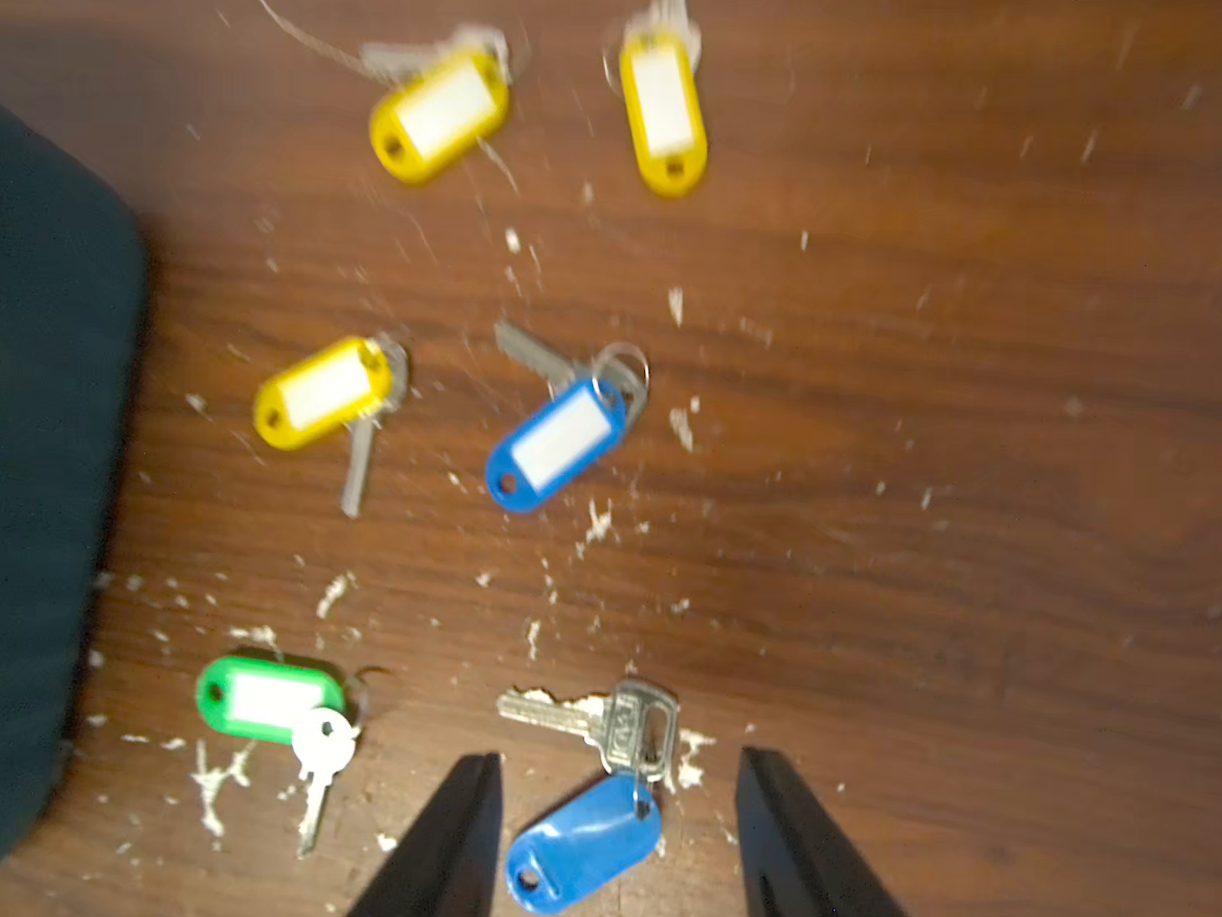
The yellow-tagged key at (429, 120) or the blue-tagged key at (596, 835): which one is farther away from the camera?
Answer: Given the yellow-tagged key at (429, 120) and the blue-tagged key at (596, 835), the farther one from the lens is the yellow-tagged key.
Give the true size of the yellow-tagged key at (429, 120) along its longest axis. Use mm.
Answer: The real-world length of the yellow-tagged key at (429, 120) comes to approximately 50 mm.
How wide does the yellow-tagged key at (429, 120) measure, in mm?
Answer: In reality, the yellow-tagged key at (429, 120) is 27 mm wide.
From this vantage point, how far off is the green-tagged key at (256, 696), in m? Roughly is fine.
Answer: The green-tagged key at (256, 696) lies at roughly 0.17 m from the camera.
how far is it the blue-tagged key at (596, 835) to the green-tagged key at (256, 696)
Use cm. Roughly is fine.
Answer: A string stretched from the blue-tagged key at (596, 835) to the green-tagged key at (256, 696) would measure 11 cm.
